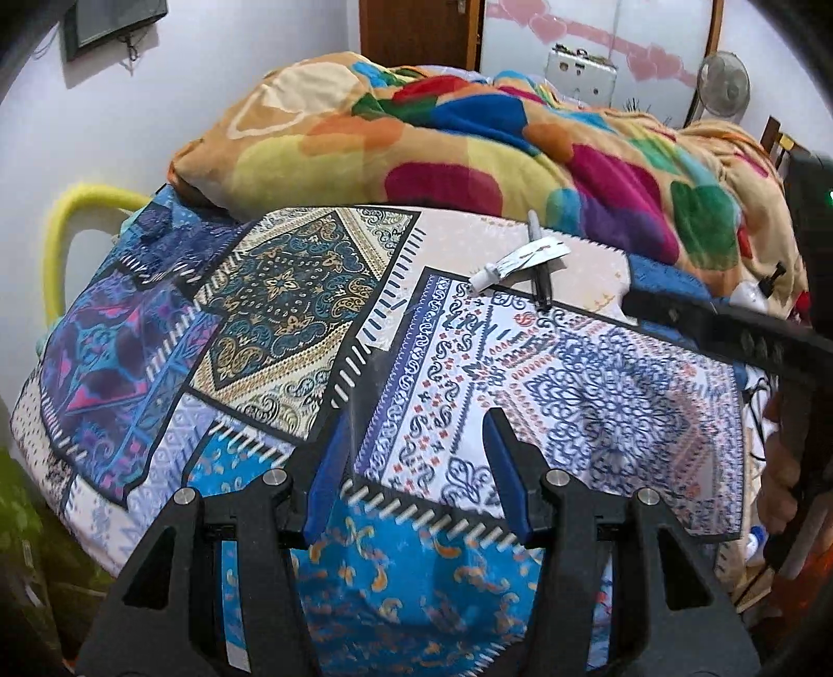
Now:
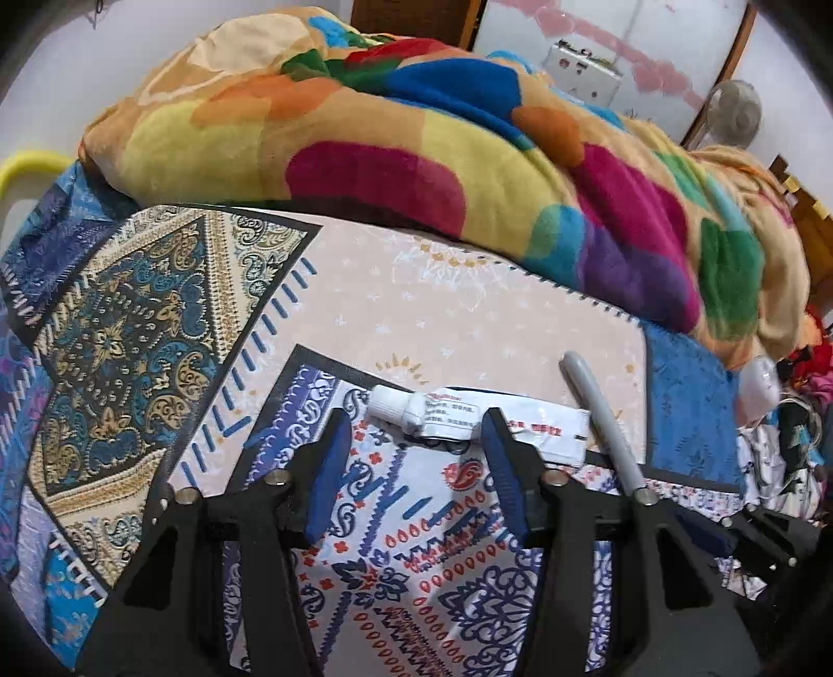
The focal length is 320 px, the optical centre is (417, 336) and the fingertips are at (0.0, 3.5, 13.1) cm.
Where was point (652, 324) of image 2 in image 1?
[635, 254]
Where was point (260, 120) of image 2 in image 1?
[360, 149]
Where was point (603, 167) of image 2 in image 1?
[587, 159]
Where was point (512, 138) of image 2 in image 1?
[525, 148]
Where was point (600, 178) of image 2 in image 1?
[586, 166]
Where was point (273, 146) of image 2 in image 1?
[373, 166]
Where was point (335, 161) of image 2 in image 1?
[417, 174]
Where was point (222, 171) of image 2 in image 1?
[335, 183]
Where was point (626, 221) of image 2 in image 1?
[608, 192]
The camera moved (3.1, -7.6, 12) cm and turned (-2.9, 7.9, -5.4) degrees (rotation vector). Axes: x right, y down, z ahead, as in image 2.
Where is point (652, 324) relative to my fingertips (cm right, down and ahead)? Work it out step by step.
Same point in image 1: (635, 254)
Lens distortion: too large to triangulate
Depth ≈ 19.4 cm
Right of the camera ≈ 17.7 cm
Down from the camera ≈ -0.9 cm
Offset = (right, down, depth) - fingertips = (17.7, -0.9, 19.4) - (0.0, 3.5, 13.1) = (17.7, -4.4, 6.3) cm
Is that point where the fingertips would close? no
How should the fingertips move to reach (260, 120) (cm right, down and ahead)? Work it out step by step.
Same point in image 1: (360, 149)
Lens distortion: too large to triangulate
Depth ≈ 18.3 cm
Right of the camera ≈ -12.2 cm
Down from the camera ≈ -16.7 cm
Offset = (right, down, depth) - fingertips = (-12.2, -16.7, 18.3) - (0.0, 3.5, 13.1) = (-12.2, -20.2, 5.2) cm
Is that point where the fingertips would close? no
